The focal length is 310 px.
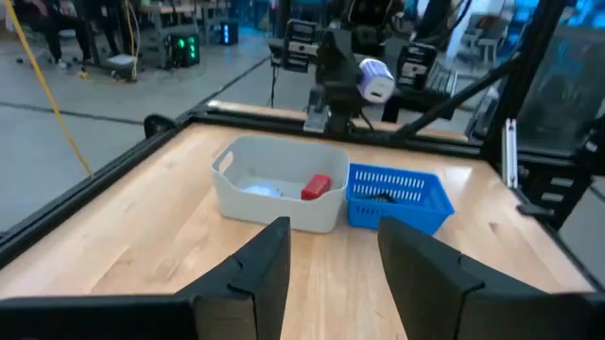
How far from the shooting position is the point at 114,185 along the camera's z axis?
1.648 ft

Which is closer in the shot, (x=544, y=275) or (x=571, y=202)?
(x=544, y=275)

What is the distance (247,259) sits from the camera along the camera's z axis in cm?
7.3

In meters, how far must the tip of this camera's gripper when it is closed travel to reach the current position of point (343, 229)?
0.357

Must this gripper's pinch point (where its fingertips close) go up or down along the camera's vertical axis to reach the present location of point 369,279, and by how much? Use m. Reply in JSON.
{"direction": "down", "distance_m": 0.113}

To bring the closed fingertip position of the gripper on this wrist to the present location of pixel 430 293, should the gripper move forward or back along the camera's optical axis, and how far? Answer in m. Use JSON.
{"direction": "back", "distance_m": 0.039}

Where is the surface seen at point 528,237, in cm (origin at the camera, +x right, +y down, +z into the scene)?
(35.3, 10.2, 47.7)

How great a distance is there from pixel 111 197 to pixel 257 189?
0.230 metres

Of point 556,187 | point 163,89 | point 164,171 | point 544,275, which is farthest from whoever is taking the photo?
point 163,89

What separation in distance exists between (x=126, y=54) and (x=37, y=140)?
2020mm

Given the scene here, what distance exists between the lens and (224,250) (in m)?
0.402

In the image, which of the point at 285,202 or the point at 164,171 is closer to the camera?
the point at 285,202

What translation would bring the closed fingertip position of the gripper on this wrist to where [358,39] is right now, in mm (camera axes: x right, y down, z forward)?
(53, -177, 250)

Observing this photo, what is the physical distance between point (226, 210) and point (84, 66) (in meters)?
4.413

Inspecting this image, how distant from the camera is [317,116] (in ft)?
2.644

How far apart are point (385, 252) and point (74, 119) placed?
335.6cm

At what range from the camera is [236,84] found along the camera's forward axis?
13.033 feet

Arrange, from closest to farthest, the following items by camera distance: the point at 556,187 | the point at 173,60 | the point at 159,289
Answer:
the point at 159,289, the point at 556,187, the point at 173,60

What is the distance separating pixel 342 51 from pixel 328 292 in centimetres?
27.2

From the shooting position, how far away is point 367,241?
0.439 meters

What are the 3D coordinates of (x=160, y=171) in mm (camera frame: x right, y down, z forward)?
(-262, -3, 552)

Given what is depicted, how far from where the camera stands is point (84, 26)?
348.6cm

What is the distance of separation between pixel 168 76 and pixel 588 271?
454.0 cm

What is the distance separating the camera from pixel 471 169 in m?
0.668

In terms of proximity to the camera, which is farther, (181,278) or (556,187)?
(556,187)

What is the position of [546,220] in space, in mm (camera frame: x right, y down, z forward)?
(418, 82, 523)

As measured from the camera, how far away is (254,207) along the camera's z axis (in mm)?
434
